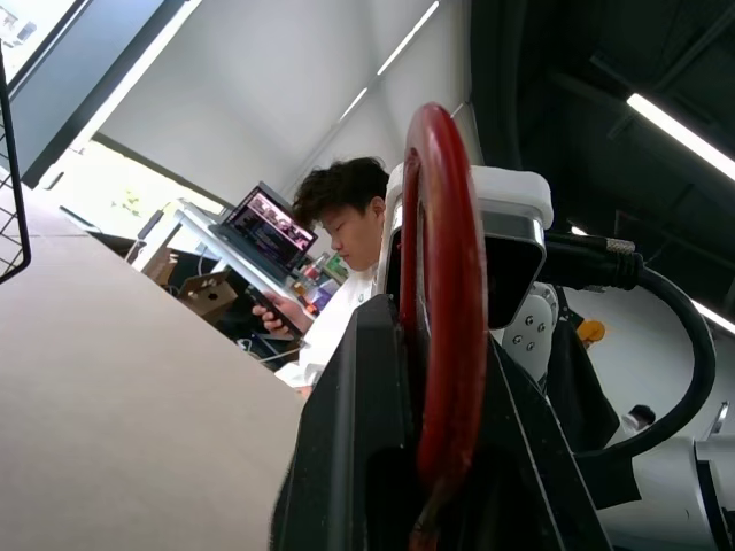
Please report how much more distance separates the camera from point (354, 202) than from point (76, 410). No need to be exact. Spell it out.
Seventy-four centimetres
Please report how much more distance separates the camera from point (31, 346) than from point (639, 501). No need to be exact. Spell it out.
Five centimetres
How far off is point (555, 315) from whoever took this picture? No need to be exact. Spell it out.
Twenty-five centimetres
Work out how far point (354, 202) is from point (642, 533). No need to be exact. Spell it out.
Eighty-five centimetres
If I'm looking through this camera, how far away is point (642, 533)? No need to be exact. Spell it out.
Twenty-six centimetres
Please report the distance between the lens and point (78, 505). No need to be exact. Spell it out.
Twenty-two centimetres
